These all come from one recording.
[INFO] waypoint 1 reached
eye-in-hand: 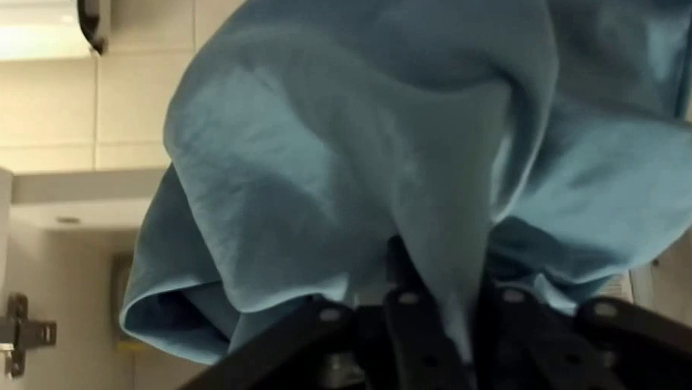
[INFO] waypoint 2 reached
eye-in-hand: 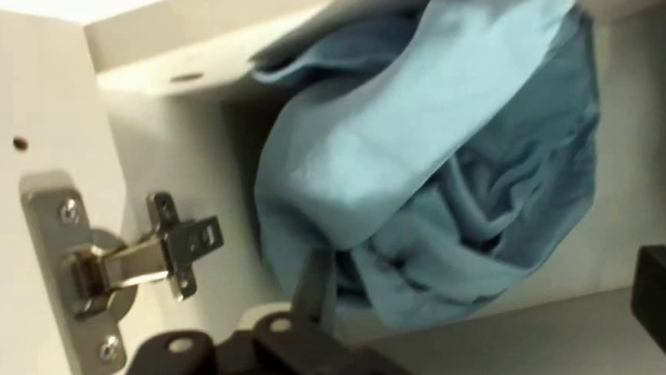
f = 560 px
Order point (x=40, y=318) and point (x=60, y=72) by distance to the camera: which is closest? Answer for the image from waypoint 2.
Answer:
point (x=40, y=318)
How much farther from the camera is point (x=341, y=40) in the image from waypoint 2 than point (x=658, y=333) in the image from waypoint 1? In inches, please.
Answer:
4.8
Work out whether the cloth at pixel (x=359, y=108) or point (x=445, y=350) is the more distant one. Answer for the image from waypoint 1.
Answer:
cloth at pixel (x=359, y=108)
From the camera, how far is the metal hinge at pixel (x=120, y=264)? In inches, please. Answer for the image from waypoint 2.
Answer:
8.2
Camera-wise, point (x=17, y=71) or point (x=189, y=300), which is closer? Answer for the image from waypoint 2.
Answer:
point (x=17, y=71)
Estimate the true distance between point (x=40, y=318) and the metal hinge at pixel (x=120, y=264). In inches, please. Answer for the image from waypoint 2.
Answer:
1.4
